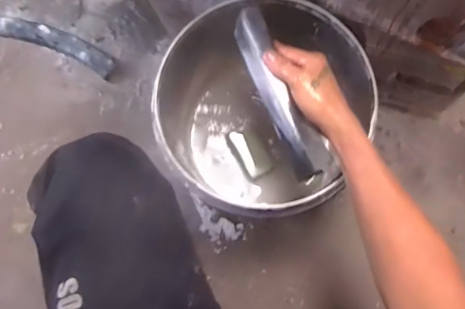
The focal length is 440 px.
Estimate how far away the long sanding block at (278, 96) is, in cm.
57.4
